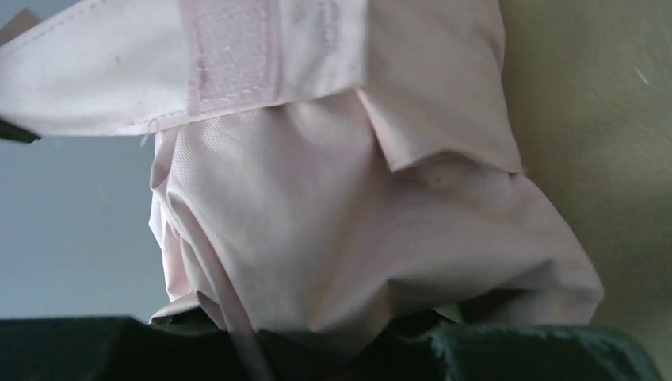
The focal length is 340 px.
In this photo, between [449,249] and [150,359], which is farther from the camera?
[449,249]

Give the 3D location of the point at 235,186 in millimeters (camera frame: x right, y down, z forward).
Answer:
(-23, -1, 74)

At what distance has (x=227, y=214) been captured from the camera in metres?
0.07

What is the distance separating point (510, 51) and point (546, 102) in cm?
2.1

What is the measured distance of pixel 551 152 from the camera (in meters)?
0.11

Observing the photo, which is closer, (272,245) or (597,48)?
(272,245)

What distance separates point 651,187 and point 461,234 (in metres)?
0.06

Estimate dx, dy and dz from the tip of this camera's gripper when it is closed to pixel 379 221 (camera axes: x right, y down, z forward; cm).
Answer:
(1.6, -1.8, -7.2)

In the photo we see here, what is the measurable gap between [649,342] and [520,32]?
4.04 inches

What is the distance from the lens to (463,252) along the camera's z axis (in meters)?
0.07

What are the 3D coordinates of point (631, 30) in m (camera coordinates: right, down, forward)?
(0.076, -0.042, 0.088)

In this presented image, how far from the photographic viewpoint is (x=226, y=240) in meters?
0.07

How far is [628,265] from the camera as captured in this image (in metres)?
0.10

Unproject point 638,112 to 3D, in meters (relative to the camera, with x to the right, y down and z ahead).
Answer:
(0.081, -0.021, 0.091)

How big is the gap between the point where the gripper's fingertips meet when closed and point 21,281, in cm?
57.2

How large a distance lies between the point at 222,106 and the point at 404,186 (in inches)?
1.83

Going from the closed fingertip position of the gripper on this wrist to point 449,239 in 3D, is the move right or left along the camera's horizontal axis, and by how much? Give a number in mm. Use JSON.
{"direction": "right", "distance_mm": 30}

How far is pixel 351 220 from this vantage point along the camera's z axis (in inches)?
2.88

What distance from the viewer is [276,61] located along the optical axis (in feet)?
0.25

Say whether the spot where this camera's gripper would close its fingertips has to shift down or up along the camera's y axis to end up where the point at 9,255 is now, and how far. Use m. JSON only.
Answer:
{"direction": "down", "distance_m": 0.069}

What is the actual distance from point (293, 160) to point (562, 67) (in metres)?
0.09

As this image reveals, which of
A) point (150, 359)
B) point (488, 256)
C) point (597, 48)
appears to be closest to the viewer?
point (150, 359)

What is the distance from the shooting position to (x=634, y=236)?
98 millimetres

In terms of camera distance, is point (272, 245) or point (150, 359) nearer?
point (150, 359)

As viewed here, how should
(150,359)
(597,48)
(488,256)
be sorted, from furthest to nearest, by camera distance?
(597,48) > (488,256) > (150,359)

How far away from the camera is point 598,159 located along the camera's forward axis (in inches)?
3.96
